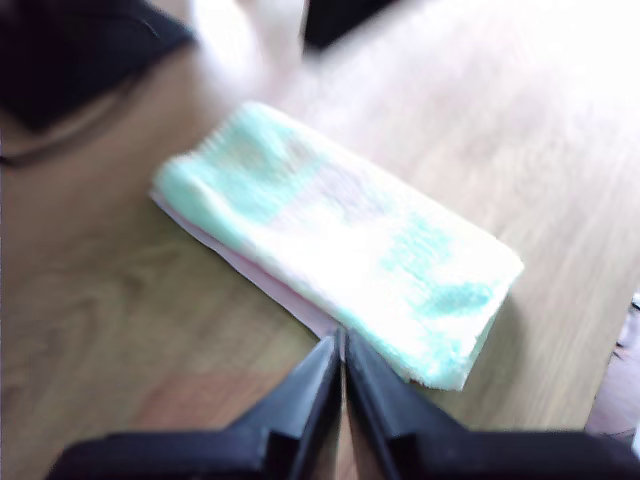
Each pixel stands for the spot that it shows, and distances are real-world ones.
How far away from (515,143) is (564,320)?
0.160m

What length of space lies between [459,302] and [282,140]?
19.1cm

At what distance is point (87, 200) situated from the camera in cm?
33.6

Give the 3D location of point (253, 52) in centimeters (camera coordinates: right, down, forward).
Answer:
(-7.1, -18.7, 44.1)

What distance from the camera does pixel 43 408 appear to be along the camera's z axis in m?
0.254

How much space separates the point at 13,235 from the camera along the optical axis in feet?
1.038

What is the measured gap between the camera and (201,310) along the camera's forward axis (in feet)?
0.952

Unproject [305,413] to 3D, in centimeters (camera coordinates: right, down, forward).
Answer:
(-0.4, 3.2, 8.5)

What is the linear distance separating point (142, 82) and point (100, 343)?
0.815ft

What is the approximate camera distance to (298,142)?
37.0cm

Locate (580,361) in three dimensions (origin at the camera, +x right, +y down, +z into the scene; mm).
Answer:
(156, 71, 279)

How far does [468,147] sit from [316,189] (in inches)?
5.32

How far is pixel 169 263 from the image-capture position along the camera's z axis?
12.13 inches

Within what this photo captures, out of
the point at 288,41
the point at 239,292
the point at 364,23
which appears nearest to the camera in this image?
the point at 364,23

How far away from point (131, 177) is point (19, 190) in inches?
3.17

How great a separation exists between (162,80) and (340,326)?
28.7 centimetres

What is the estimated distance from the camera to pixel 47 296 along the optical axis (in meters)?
0.292

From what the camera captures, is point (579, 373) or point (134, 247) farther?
point (134, 247)

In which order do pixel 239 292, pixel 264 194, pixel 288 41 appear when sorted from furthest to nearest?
pixel 288 41
pixel 264 194
pixel 239 292

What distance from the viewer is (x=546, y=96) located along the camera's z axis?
0.415 metres

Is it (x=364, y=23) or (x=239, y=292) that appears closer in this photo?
(x=364, y=23)

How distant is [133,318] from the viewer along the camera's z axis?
285mm

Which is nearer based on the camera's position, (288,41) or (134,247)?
(134,247)
